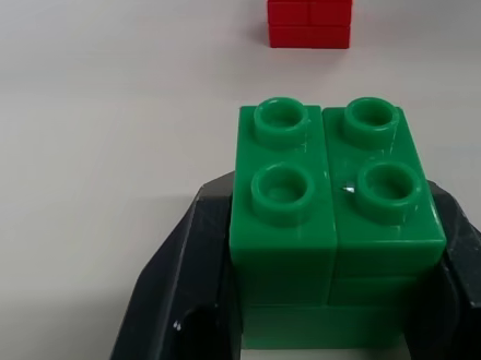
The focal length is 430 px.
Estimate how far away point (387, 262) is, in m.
0.066
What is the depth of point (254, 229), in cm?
6.5
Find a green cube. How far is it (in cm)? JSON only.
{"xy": [282, 216], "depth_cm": 6.4}
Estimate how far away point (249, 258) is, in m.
0.065
